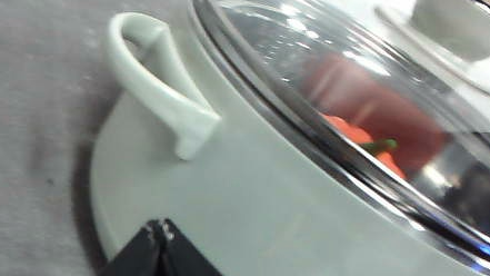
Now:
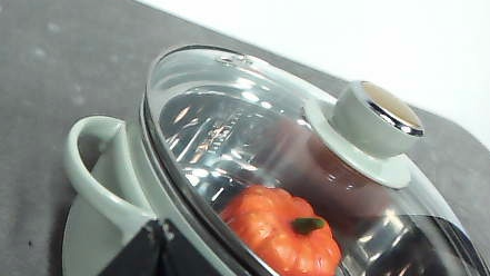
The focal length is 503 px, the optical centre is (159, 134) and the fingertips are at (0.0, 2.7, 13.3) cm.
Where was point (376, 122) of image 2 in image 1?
[472, 13]
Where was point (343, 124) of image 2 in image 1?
[428, 22]
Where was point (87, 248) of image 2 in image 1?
[126, 173]
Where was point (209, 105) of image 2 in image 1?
[251, 31]
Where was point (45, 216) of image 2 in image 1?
[64, 154]
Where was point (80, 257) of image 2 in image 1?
[116, 184]
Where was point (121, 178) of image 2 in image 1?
[174, 77]
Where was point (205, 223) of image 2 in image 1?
[286, 116]
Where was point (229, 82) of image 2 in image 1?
[273, 7]
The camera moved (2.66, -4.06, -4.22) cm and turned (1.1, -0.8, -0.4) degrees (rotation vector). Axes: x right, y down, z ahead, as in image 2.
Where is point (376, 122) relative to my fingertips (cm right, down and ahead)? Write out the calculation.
In image 1: (472, 13)
Lens distortion: small
Without the rotation = (472, 13) rotated by (-1.1, 0.8, 0.4) degrees = (481, 24)
Parallax in x = 481 - 376 = 105 px
Pixels from centre = 481 - 159 = 322 px
Depth = (focal length * move right - pixels from centre * move ahead) / parallax = (503 * 2.66 - 322 * (-4.22)) / 105 = (1337.98 - (-1358.84)) / 105 = 2696.82 / 105 = 25.7 cm
Right of the camera = (x - centre x) * depth / focal length = (376 - 159) * 25.7 / 503 = 11.1 cm
Down from the camera = (y - centre y) * depth / focal length = (122 - 134) * 25.7 / 503 = -0.6 cm
Offset = (right, down, depth) - fingertips = (11.1, -0.6, 25.7) - (0.0, 2.7, 13.3) = (11.1, -3.3, 12.4) cm
Between the fingers? no
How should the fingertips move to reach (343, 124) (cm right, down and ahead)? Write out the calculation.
In image 1: (428, 22)
Lens distortion: small
Without the rotation = (428, 22) rotated by (-1.1, 0.8, 0.4) degrees = (437, 33)
Parallax in x = 437 - 343 = 94 px
Pixels from centre = 437 - 159 = 278 px
Depth = (focal length * move right - pixels from centre * move ahead) / parallax = (503 * 2.66 - 278 * (-4.22)) / 94 = (1337.98 - (-1173.16)) / 94 = 2511.14 / 94 = 26.7 cm
Right of the camera = (x - centre x) * depth / focal length = (343 - 159) * 26.7 / 503 = 9.8 cm
Down from the camera = (y - centre y) * depth / focal length = (124 - 134) * 26.7 / 503 = -0.5 cm
Offset = (right, down, depth) - fingertips = (9.8, -0.5, 26.7) - (0.0, 2.7, 13.3) = (9.8, -3.2, 13.4) cm
Between the fingers? no
